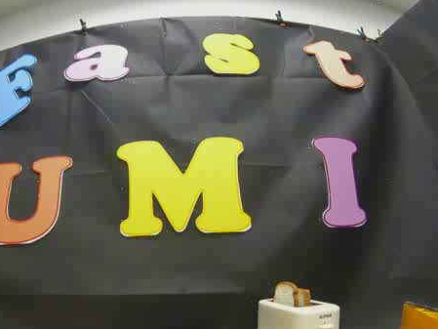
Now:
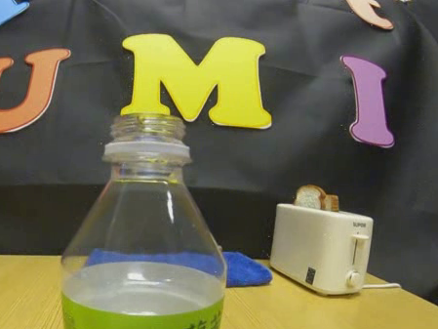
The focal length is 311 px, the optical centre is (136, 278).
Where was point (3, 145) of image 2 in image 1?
[20, 255]
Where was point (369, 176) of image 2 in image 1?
[343, 257]
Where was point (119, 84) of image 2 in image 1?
[117, 196]
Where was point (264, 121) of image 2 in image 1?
[245, 224]
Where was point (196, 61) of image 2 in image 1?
[182, 168]
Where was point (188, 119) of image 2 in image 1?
[178, 230]
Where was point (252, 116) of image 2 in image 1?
[233, 221]
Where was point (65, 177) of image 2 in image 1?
[76, 288]
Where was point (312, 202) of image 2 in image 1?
[287, 298]
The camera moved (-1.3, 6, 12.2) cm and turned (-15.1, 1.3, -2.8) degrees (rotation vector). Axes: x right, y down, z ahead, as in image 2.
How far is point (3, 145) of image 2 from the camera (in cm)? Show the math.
Match in image 1: (20, 255)
Lens distortion: too large to triangulate
Depth: about 60.3 cm
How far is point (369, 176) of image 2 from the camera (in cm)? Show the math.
Match in image 1: (343, 257)
Lens distortion: too large to triangulate
Depth: about 59.9 cm
